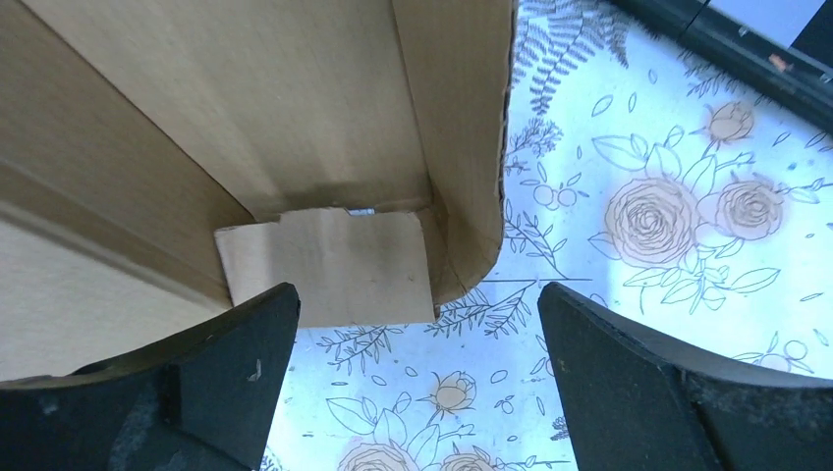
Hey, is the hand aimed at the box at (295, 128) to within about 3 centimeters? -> No.
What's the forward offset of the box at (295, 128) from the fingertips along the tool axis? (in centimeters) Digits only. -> 4.1
